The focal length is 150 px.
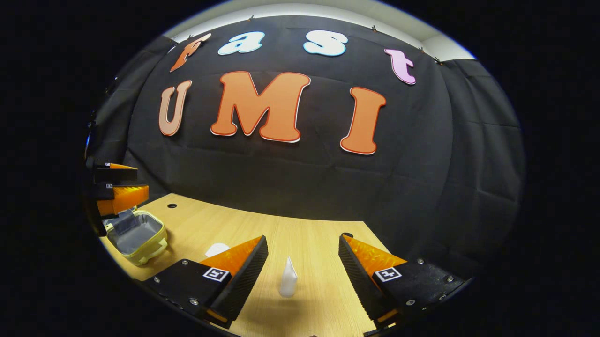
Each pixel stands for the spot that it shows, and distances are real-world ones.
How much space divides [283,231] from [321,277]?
0.872 feet

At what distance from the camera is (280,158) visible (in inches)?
21.20

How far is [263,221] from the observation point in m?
0.59

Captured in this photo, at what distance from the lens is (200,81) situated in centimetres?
39.9

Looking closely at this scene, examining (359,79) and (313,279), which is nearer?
(313,279)

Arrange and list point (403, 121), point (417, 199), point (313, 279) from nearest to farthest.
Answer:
point (313, 279) → point (403, 121) → point (417, 199)

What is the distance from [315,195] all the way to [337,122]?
335 mm

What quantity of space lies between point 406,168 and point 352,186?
0.928 ft

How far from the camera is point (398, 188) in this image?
59.6 centimetres

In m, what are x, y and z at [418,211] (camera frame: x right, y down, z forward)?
(0.591, 0.219, 0.559)

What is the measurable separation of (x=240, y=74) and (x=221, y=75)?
0.311 ft

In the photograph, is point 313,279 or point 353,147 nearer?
point 313,279

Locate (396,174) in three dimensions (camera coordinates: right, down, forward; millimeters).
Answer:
(425, 5, 569)

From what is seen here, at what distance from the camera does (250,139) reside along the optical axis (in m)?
0.51

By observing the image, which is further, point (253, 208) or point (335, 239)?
point (253, 208)

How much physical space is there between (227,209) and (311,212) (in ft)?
1.26

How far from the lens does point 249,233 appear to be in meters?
0.48

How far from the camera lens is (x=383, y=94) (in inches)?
17.69

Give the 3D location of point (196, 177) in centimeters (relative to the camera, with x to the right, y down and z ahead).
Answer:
(-48.1, 2.2, 56.0)

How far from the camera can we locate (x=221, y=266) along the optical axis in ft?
0.25

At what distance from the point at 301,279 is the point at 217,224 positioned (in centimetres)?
38.2

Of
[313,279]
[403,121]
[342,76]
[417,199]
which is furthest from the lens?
[417,199]

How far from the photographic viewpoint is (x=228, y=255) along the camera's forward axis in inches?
3.77
